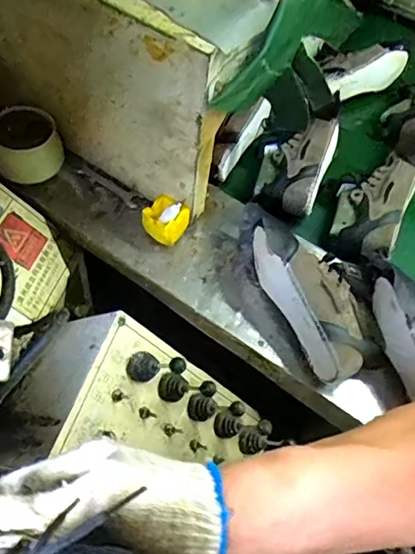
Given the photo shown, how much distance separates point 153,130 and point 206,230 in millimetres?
209

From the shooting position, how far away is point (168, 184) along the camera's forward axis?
83.7 centimetres

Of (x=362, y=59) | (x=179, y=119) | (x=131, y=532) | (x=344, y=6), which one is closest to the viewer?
(x=131, y=532)

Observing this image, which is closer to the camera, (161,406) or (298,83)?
(161,406)

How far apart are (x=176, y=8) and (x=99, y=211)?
36.7 cm

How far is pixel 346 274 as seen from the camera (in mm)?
816

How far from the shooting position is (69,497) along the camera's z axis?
0.934 feet

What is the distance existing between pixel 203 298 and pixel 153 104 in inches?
12.00

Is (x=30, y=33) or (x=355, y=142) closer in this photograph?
(x=30, y=33)

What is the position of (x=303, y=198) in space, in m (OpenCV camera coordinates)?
(0.168, -0.139, 0.921)

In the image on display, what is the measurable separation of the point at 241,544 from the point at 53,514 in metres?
0.111

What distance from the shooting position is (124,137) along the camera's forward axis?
814 millimetres

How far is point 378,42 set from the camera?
3.596 ft

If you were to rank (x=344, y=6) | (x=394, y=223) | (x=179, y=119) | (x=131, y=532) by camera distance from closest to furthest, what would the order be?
1. (x=131, y=532)
2. (x=179, y=119)
3. (x=344, y=6)
4. (x=394, y=223)

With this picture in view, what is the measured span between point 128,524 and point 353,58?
1075 millimetres

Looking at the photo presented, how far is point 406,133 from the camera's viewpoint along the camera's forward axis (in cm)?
101.0

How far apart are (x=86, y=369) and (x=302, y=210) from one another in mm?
503

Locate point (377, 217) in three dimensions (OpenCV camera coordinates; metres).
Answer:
(0.293, -0.103, 0.908)

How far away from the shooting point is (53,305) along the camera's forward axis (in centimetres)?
88.3

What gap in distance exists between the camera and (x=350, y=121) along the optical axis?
110.2 cm

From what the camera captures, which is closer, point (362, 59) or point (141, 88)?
point (141, 88)

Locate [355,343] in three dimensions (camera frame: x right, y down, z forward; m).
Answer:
(0.207, 0.093, 0.737)

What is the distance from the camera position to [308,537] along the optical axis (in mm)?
314
